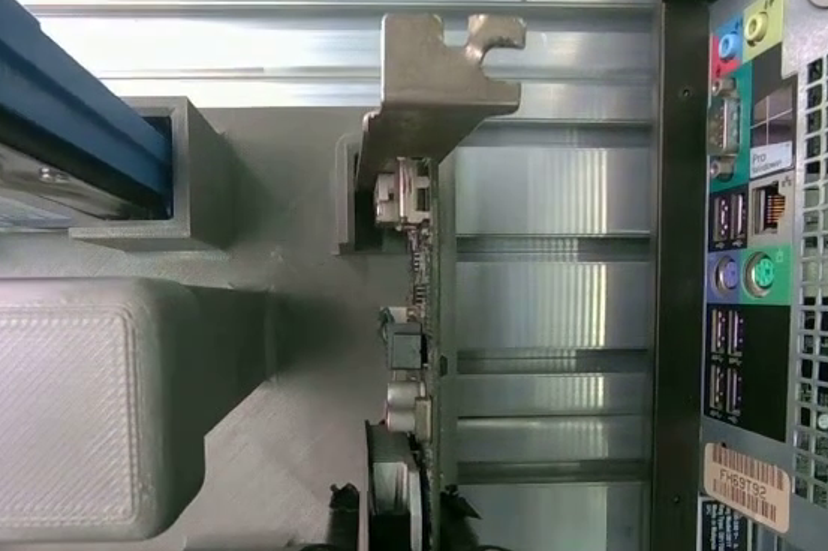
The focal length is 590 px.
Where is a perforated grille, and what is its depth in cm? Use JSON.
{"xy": [822, 413], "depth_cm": 14.4}
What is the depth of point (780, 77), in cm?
15.6
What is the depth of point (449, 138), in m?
0.10
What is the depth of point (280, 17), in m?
0.20
